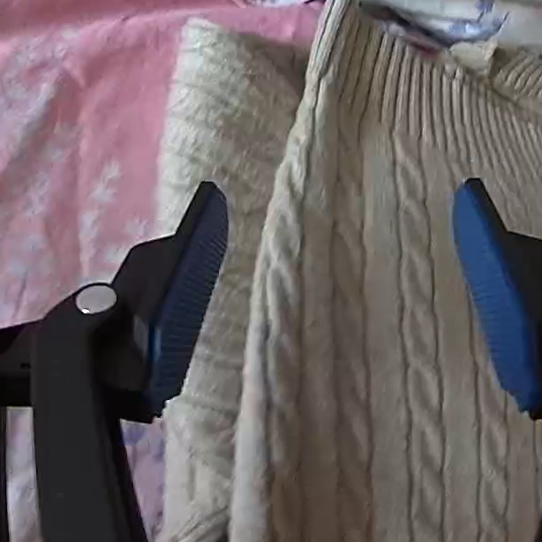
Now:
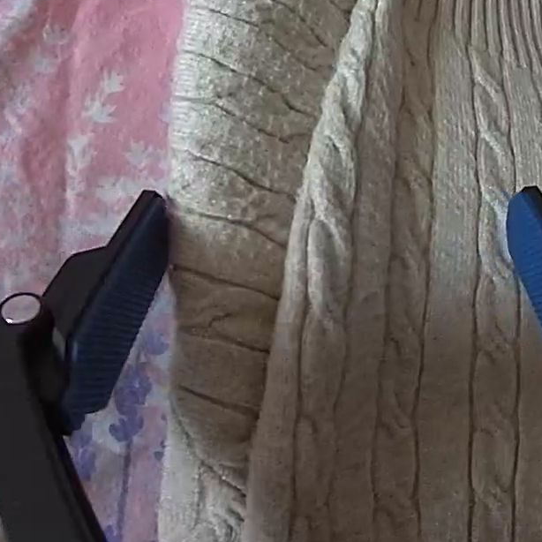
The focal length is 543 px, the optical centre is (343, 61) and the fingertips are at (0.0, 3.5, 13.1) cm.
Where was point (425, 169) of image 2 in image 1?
[357, 229]
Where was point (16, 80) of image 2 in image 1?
[35, 168]
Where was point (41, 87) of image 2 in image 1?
[56, 174]
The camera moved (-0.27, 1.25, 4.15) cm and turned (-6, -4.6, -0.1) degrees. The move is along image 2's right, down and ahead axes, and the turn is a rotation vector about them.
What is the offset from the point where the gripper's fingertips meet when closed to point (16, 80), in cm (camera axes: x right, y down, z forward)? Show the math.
Match in image 1: (35, 168)
Lens distortion: large, but it has little effect on this depth
Corrected for the turn = (35, 168) rotated by (6, 4.6, 0.1) degrees = (94, 106)
Disparity in x = 94 - 16 = 78 px
Pixels from centre = 94 - 343 = -249 px
Depth = (focal length × move right - pixels from centre × move ahead) / disparity = (543 × (-0.27) - (-249) × 4.15) / 78 = (-146.61 - (-1033.35)) / 78 = 886.74 / 78 = 11.4 cm
Right of the camera ≈ -7.9 cm
Down from the camera ≈ 0.5 cm
Offset = (right, down, depth) - fingertips = (-7.9, 0.5, 11.4) - (0.0, 3.5, 13.1) = (-7.9, -3.0, -1.7) cm
Is that point where the fingertips would close? no
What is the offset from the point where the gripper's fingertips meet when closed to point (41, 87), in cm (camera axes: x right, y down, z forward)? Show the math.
Match in image 1: (56, 174)
Lens distortion: too large to triangulate
Estimated depth ≈ 12.1 cm
Right of the camera ≈ -7.6 cm
Down from the camera ≈ 0.7 cm
Offset = (right, down, depth) - fingertips = (-7.6, 0.7, 12.1) - (0.0, 3.5, 13.1) = (-7.6, -2.8, -1.0) cm
Is that point where the fingertips would close? no
